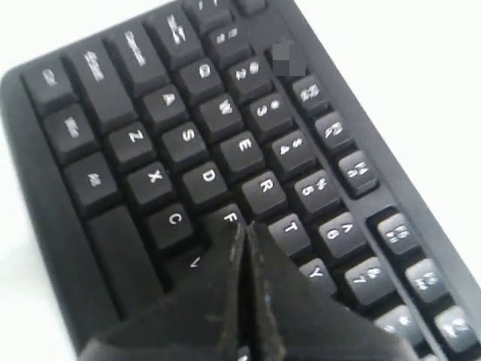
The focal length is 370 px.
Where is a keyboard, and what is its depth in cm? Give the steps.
Location: (184, 118)
Opposite edges: (20, 180), (407, 180)
Span in pixels = 407 − 20 = 387 px
True span ≈ 15.3 cm
Depth = focal length × true span / span in pixels = 370 × 15.3 / 387 = 14.6 cm
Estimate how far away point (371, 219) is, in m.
0.14
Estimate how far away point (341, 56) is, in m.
0.18
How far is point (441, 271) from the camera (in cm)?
13.8
